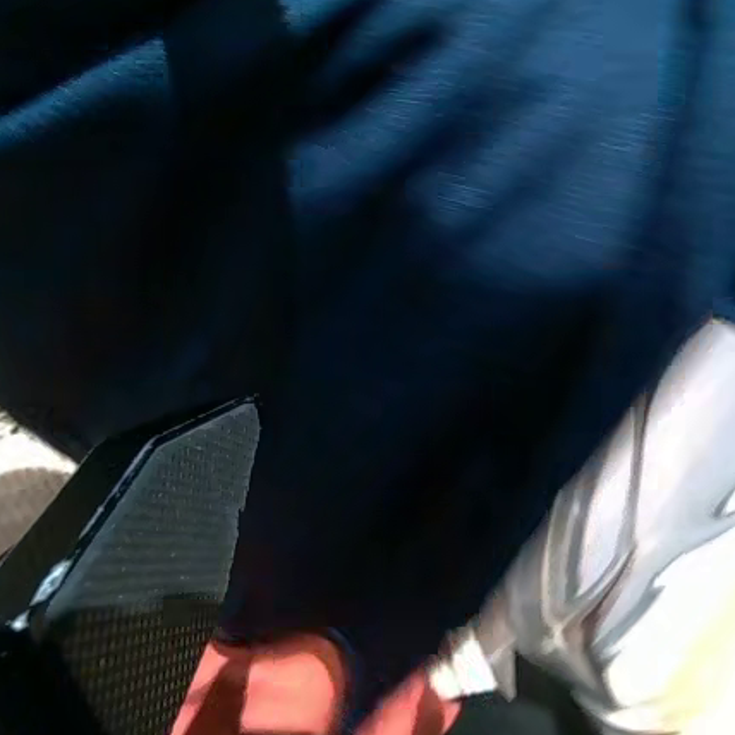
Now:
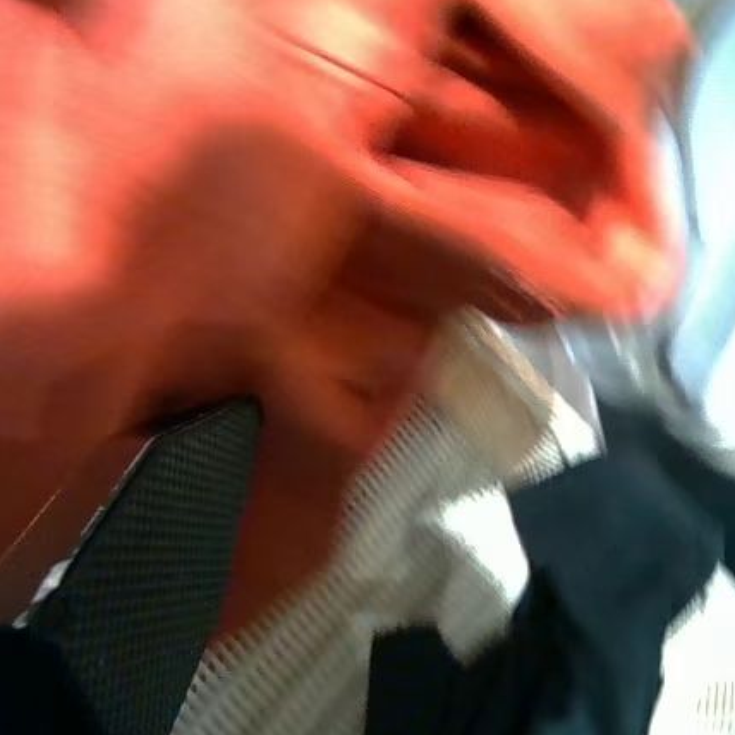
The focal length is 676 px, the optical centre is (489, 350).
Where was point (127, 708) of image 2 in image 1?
on the gripper
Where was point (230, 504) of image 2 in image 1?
on the gripper
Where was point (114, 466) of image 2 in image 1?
on the gripper
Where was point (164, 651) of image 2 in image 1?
on the gripper
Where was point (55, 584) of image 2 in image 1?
on the gripper
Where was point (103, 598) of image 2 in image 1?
on the gripper
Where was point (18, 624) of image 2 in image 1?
on the gripper
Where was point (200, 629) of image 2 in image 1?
on the gripper
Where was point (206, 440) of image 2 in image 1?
on the gripper
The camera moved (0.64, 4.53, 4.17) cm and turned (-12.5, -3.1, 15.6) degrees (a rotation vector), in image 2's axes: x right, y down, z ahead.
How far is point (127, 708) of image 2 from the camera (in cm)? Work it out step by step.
In image 1: it moves with the camera, so can't triangulate
Depth by eye ≈ 6.7 cm
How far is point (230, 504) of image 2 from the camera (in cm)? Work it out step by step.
In image 1: it moves with the camera, so can't triangulate
Depth by eye ≈ 9.3 cm
